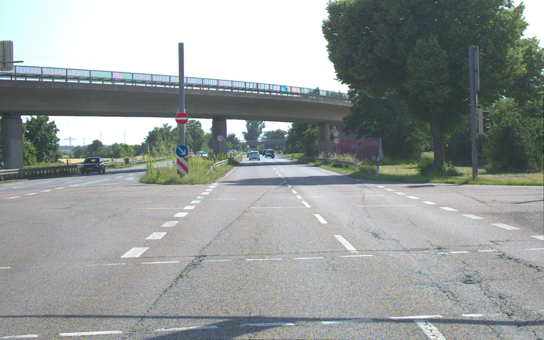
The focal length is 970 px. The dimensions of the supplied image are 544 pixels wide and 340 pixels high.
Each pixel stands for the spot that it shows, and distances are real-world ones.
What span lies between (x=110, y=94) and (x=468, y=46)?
119 ft

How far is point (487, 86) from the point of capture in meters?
52.6

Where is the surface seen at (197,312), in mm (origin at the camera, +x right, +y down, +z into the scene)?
(-684, 1364, 9141)

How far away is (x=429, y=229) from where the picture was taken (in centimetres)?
1868

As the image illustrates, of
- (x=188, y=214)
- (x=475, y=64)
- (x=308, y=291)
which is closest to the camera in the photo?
(x=308, y=291)

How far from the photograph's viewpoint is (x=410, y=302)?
385 inches

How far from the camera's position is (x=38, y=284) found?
36.6ft

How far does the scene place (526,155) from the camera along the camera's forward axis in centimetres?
6511

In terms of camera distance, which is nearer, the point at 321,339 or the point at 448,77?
the point at 321,339

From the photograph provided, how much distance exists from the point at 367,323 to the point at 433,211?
15704mm

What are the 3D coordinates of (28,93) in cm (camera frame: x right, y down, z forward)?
(-1814, -543, 7287)

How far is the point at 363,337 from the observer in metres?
7.95

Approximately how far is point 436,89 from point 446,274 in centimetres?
4110

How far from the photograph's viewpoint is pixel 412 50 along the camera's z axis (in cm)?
5283

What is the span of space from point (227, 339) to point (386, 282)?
3.90 m

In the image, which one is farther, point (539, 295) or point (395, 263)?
point (395, 263)

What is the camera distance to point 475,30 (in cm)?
5178

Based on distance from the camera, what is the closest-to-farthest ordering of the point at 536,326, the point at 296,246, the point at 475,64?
1. the point at 536,326
2. the point at 296,246
3. the point at 475,64

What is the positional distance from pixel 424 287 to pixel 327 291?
1.20 m

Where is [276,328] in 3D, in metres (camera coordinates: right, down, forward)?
(0.06, 1.38, 8.34)

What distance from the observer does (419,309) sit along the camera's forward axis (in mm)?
9339

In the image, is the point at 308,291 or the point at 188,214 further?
the point at 188,214

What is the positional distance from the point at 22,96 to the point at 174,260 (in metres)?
61.7
